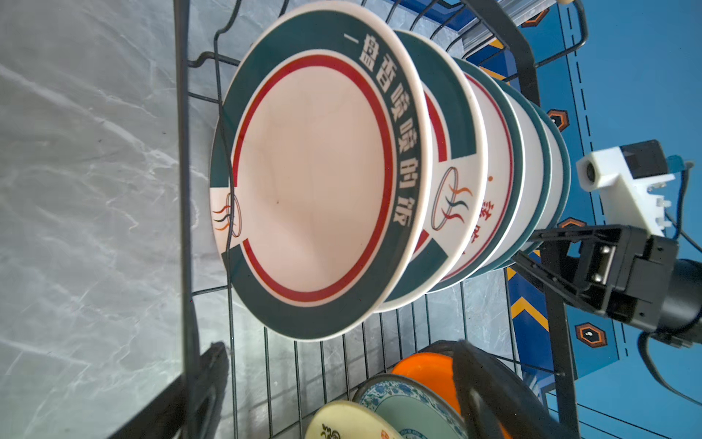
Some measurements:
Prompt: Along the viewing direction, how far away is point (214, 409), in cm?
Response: Approximately 8.4 centimetres

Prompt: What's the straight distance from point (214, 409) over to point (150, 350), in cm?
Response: Approximately 13.3 centimetres

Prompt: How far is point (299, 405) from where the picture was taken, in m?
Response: Approximately 0.234 metres

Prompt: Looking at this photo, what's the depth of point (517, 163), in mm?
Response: Approximately 143 millimetres

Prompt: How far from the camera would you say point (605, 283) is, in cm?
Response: Approximately 18.1 centimetres

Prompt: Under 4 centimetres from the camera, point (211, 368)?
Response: No

